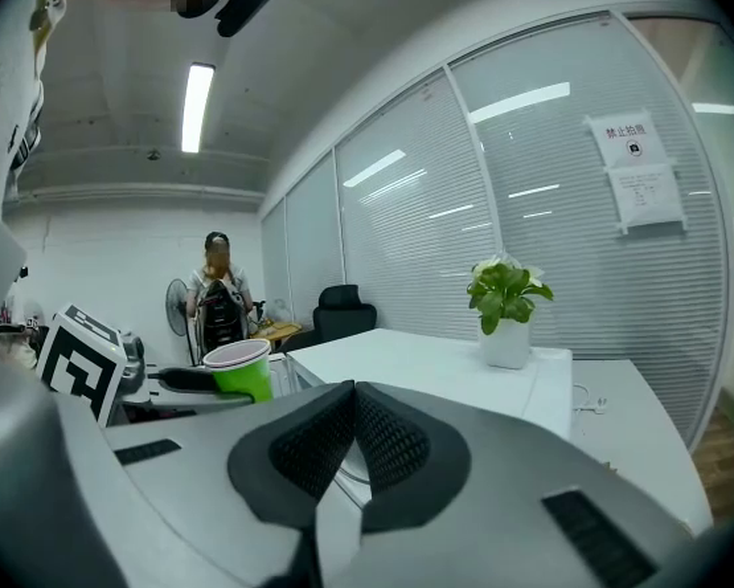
Operator: From the camera's point of view, is the cup seen at (241, 368) or the spot at pixel (263, 118) farther away?
Robot: Ranking the spot at pixel (263, 118) and the cup seen at (241, 368) by depth, the farther comes out as the spot at pixel (263, 118).
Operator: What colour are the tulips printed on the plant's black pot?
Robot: The pot is plain white, without tulips.
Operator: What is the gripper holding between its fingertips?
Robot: Nothing; the fingertips are closed together.
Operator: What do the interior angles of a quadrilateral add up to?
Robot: 360 degrees
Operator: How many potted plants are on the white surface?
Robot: There is one potted plant.
